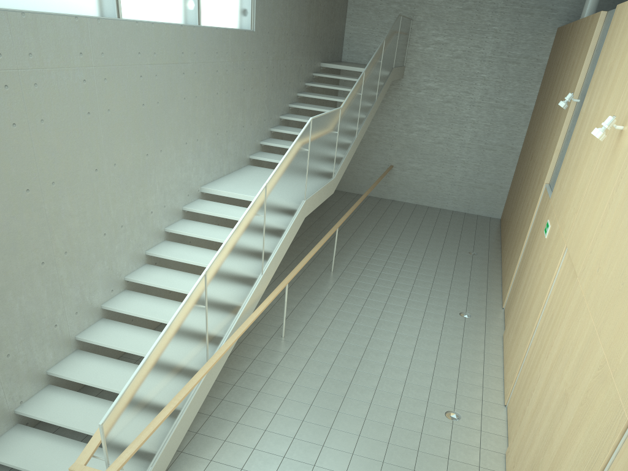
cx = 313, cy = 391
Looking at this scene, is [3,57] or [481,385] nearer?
[3,57]

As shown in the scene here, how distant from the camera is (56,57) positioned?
4.44 meters

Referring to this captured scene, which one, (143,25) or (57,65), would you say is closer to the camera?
(57,65)

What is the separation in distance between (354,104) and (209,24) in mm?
2760

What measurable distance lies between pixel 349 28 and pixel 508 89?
399cm

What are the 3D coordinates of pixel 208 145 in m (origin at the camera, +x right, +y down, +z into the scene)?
(-1.49, -3.48, 7.36)

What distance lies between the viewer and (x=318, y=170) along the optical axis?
744cm

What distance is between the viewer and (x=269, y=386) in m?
6.27

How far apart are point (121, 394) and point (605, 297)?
350cm

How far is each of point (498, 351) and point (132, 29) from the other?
19.5ft

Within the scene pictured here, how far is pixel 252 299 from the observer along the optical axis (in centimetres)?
602

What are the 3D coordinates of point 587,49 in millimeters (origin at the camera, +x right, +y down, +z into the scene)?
(3589, -4483, 6828)

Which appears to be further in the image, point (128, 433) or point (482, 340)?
point (482, 340)

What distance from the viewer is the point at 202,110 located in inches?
274

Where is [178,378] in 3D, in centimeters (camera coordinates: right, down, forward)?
(-121, -11, 468)

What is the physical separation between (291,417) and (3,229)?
3.21 meters

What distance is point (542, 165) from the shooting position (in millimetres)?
8350

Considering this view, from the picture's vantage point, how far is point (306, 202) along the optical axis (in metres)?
7.19

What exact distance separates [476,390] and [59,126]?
534 cm

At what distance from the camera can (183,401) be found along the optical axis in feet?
16.0

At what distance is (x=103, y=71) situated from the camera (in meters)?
5.01

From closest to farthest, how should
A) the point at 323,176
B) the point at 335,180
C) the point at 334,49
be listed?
the point at 323,176 < the point at 335,180 < the point at 334,49

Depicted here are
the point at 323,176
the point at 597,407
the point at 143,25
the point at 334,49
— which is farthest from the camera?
the point at 334,49
